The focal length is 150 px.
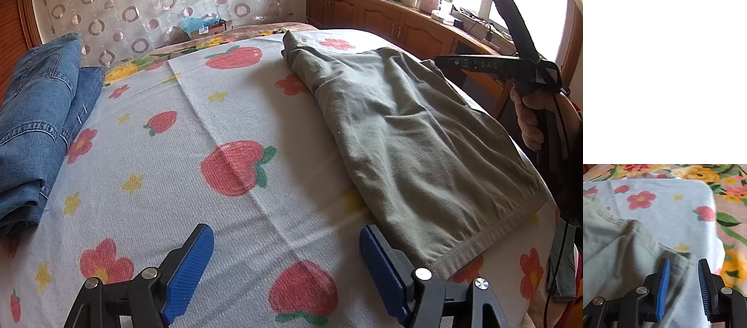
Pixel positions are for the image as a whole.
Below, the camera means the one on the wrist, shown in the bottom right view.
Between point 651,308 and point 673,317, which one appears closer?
point 651,308

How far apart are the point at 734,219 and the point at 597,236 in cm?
53.1

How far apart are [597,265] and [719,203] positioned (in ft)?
1.994

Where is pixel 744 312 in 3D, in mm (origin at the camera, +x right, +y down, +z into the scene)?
(35, 32, 57)

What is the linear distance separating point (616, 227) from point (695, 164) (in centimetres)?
97.8

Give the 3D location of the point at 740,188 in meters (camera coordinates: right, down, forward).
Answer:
(0.410, -0.311, 0.691)

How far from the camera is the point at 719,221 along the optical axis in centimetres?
55.4

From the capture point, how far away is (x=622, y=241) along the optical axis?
163 mm

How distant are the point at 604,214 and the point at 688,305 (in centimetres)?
16.5

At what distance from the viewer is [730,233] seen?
0.504 metres

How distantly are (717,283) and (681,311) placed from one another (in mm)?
55

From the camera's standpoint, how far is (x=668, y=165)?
951 millimetres

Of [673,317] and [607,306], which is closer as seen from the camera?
[607,306]

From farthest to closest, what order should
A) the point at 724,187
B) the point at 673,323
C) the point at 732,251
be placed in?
1. the point at 724,187
2. the point at 732,251
3. the point at 673,323

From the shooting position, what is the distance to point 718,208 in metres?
0.604

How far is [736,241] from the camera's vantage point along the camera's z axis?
18.78 inches

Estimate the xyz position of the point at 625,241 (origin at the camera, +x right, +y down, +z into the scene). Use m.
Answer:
(-0.044, -0.004, 0.161)

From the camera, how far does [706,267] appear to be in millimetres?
99

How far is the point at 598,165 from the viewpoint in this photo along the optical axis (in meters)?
1.066

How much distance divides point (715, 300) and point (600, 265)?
0.422 ft

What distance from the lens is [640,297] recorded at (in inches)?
2.95

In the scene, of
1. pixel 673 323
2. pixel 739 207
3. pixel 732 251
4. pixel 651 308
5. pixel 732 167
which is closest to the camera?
pixel 651 308

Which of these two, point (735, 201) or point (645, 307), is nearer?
point (645, 307)
